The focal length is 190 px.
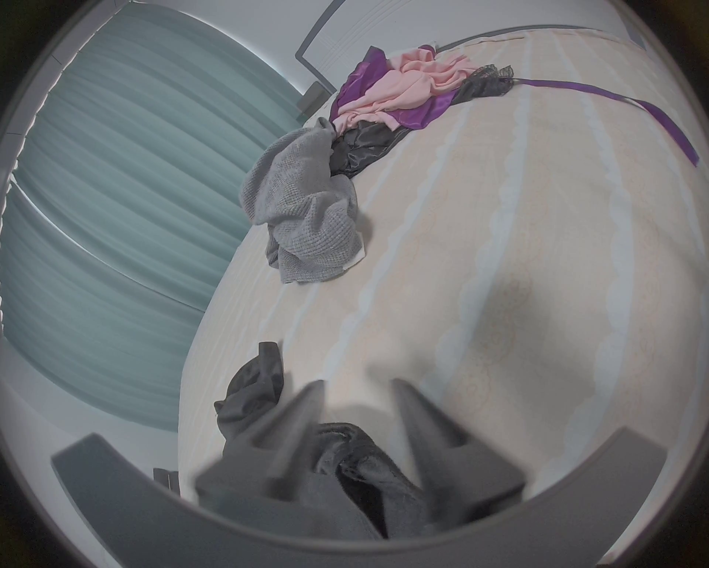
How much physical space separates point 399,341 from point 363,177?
0.780 feet

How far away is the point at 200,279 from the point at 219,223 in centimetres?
41.3

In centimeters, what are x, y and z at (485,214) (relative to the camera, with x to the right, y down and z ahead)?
(8.9, -4.8, 11.0)

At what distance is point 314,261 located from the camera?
17.7 centimetres

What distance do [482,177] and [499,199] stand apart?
0.031 m

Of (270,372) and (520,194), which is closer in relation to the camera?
(520,194)

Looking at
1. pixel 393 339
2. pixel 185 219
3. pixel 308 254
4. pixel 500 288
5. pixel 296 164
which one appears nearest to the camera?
pixel 500 288

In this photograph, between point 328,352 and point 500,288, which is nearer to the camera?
point 500,288

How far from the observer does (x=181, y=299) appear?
107.5 cm

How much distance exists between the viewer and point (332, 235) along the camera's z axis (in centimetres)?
14.9

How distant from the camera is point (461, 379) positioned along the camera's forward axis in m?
0.083

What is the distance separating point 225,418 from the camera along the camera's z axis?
85mm

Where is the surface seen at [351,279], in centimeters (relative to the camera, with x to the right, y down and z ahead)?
(-0.2, -0.4, 17.2)

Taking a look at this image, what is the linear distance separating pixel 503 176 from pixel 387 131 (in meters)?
0.213

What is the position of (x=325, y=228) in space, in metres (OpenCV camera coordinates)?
(-0.023, -0.045, 0.151)

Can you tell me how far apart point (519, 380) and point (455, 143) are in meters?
0.215

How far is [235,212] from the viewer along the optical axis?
1113 millimetres

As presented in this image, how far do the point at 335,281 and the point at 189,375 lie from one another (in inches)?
36.94

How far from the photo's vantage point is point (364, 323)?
141mm

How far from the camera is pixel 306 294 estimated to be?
8.35 inches

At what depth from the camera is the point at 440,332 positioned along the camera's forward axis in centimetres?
10.1

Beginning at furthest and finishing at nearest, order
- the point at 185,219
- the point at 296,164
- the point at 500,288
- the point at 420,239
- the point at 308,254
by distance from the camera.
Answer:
1. the point at 185,219
2. the point at 296,164
3. the point at 308,254
4. the point at 420,239
5. the point at 500,288

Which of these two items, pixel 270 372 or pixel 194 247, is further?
pixel 194 247
